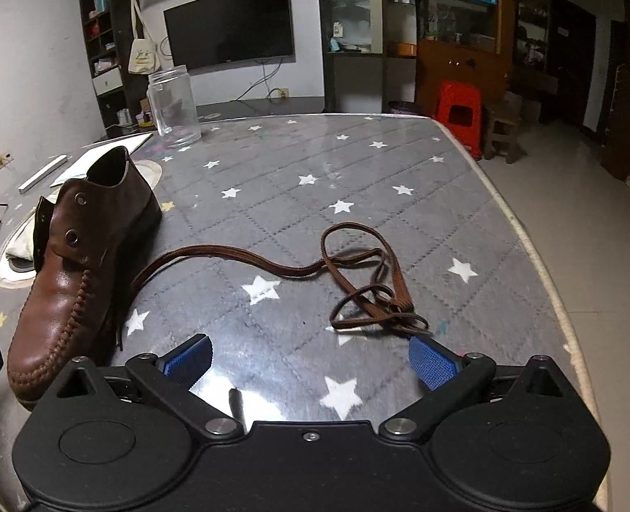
Query: Pick the farther one: the point at [122, 57] or the point at [203, 192].
(A) the point at [122, 57]
(B) the point at [203, 192]
Result: (A) the point at [122, 57]
Query: Tell me the distance between the point at [554, 125] and the point at [125, 223].
(A) 89.6 inches
(B) 186.0 inches
Result: (B) 186.0 inches
Query: What's the camera's distance to the point at [554, 125]?
(A) 115.5 inches
(B) 58.5 inches
Result: (A) 115.5 inches
Query: From the camera, how far is the point at [98, 337]?
(A) 6.5 inches
(B) 1.5 inches
(C) 3.1 inches
(D) 0.7 inches
Result: (A) 6.5 inches
Query: Which sits further from the lens, the point at [88, 94] or the point at [125, 223]?
(A) the point at [88, 94]
(B) the point at [125, 223]
Result: (A) the point at [88, 94]
Query: Report the depth value at the point at [379, 296].
(A) 11.4 inches
(B) 7.6 inches
Result: (B) 7.6 inches
